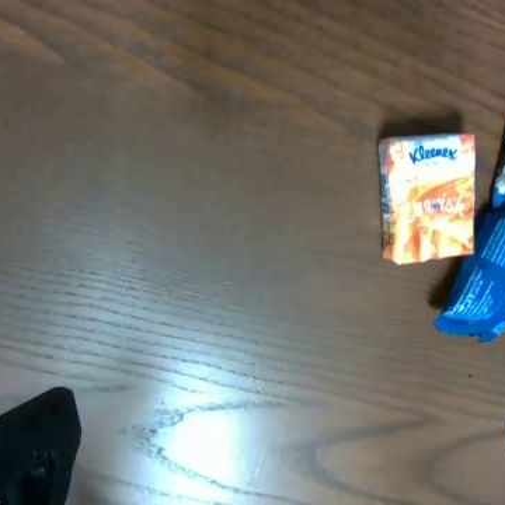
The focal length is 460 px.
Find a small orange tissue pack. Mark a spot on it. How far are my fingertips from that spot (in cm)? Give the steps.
Where the fingertips would meet: pixel (287, 414), depth ≈ 9.5 cm
Small orange tissue pack: pixel (427, 163), depth ≈ 26.1 cm
Ahead = object depth - fingertip depth = 26.1 - 9.5 = 16.6 cm
Right of the fingertips ≈ 7.8 cm
Down from the fingertips ≈ -8.5 cm
Straight-line distance = √(ahead² + right² + down²) = √(16.6² + 7.8² + (-8.5)²) = 20.2 cm
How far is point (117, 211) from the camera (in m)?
0.26
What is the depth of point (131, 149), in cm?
25.5
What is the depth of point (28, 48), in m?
0.23
